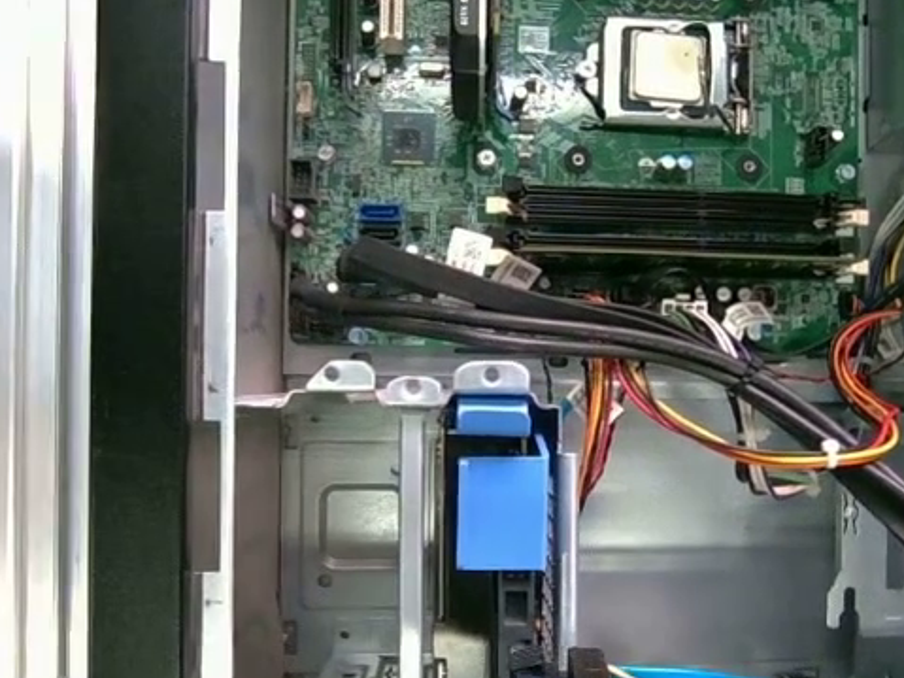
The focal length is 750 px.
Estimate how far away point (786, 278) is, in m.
0.323
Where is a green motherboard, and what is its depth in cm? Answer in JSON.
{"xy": [376, 129], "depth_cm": 31.2}
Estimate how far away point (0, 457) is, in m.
0.314
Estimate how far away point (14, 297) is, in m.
0.315
